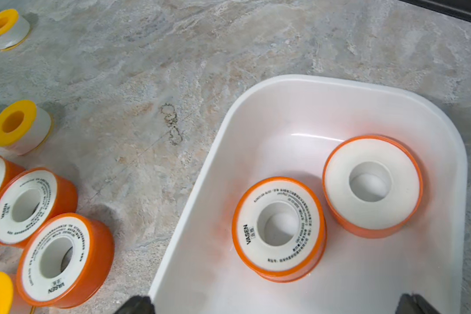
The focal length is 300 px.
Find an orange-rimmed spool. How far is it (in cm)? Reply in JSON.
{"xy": [59, 282], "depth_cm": 23.9}
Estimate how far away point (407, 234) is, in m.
0.218
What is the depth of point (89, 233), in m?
0.253
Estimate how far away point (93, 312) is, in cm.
24.7
